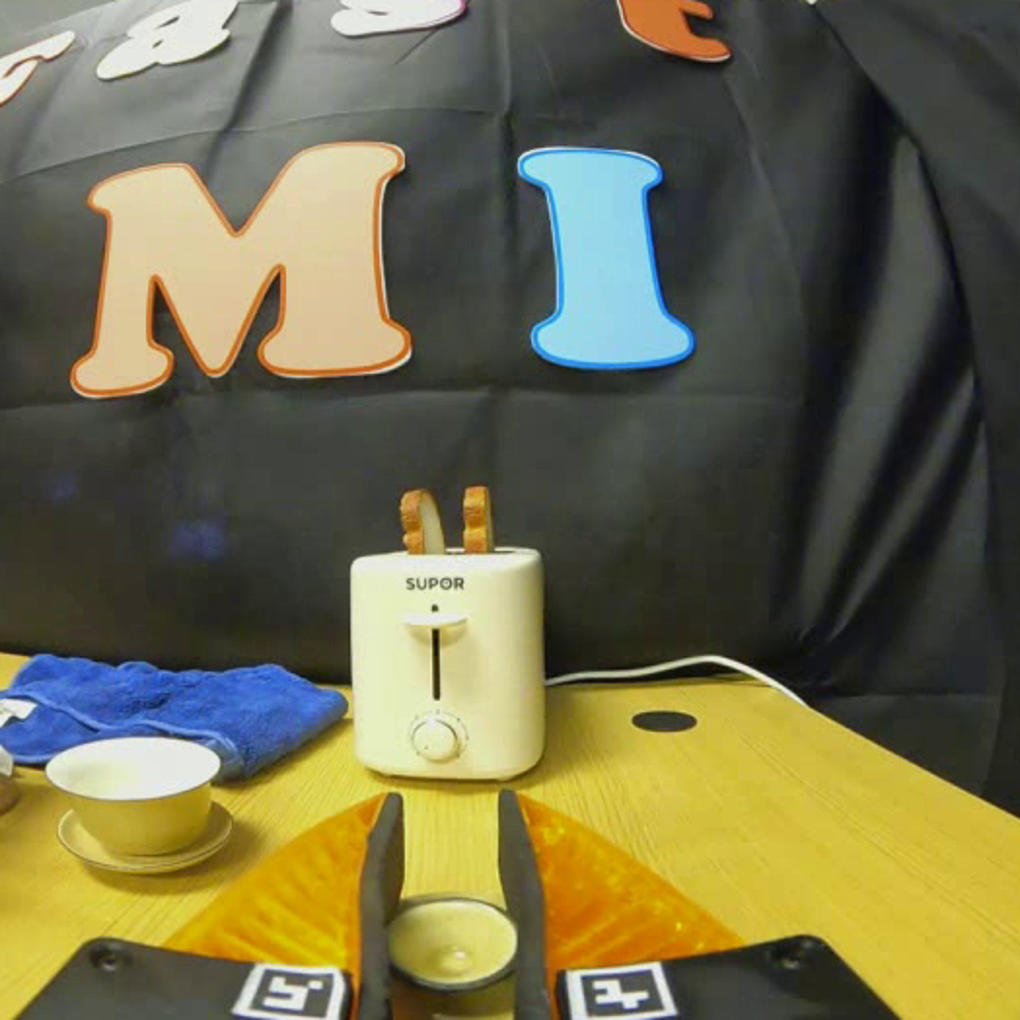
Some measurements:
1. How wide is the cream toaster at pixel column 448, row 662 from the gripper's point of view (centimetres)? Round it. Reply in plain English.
To grasp the cream toaster at pixel column 448, row 662, the gripper must open about 12 centimetres.
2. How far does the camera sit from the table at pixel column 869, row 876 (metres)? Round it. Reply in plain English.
Relative to the camera, the table at pixel column 869, row 876 sits at a depth of 0.21 metres.
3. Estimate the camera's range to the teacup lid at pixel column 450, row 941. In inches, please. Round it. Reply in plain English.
The distance from the camera to the teacup lid at pixel column 450, row 941 is 4 inches.
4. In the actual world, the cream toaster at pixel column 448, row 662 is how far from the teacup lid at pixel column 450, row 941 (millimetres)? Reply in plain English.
Measured point to point, the cream toaster at pixel column 448, row 662 and the teacup lid at pixel column 450, row 941 are 278 millimetres apart.
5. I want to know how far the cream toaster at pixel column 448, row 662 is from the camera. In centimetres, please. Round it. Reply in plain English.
The range from the camera to the cream toaster at pixel column 448, row 662 is 38 centimetres.
